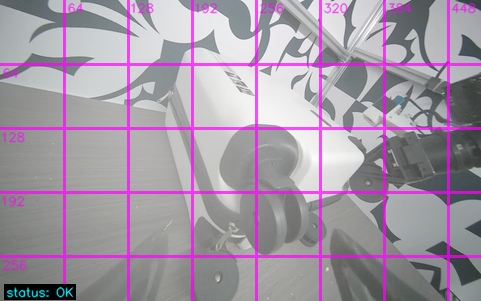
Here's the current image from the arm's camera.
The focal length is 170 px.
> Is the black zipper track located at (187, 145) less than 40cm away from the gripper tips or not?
yes
